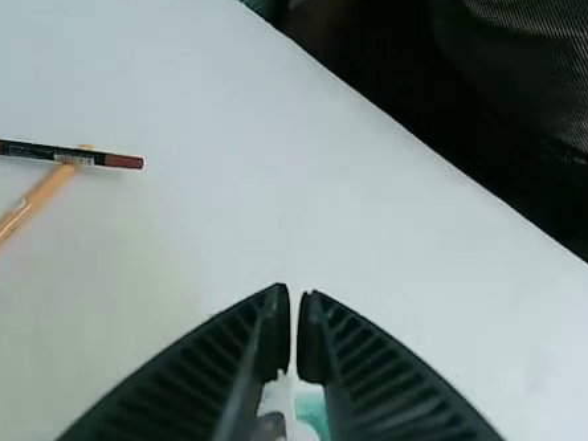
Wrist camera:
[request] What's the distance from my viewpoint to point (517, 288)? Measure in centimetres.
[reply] 46.8
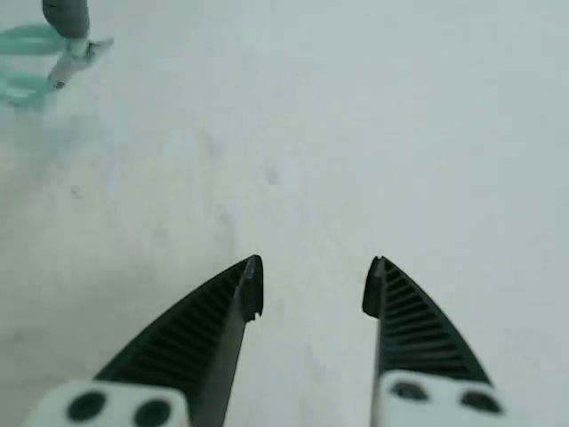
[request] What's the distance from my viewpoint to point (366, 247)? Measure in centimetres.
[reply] 21.6
